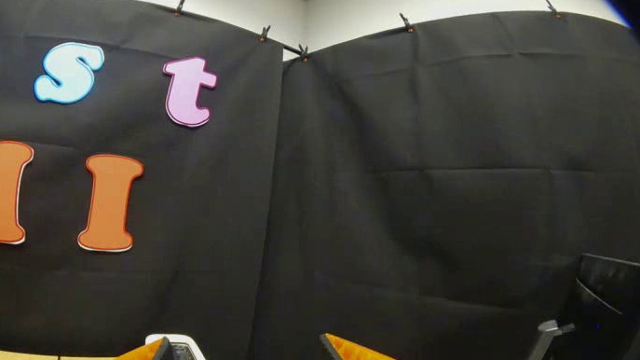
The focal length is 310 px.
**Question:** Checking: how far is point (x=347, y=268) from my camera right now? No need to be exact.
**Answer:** 85 centimetres

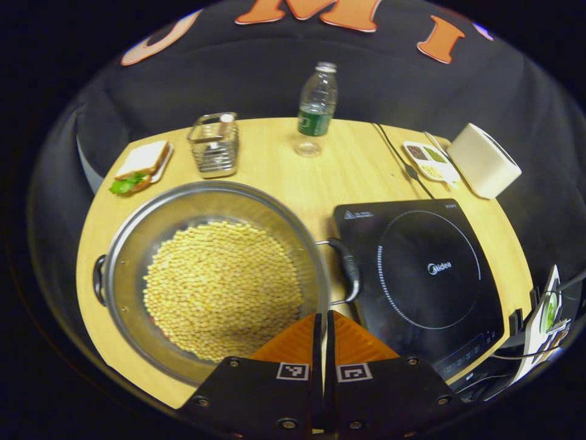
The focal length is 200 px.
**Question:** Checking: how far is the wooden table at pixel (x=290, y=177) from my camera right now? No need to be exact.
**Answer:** 34 centimetres

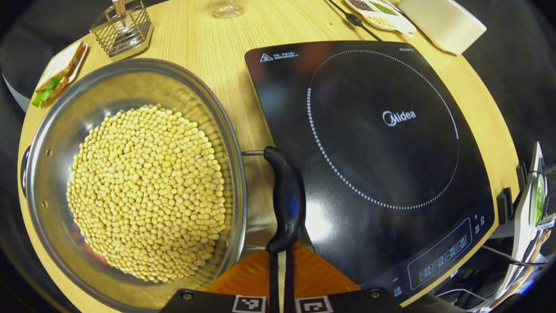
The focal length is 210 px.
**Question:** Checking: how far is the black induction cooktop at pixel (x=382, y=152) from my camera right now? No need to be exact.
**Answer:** 17 centimetres

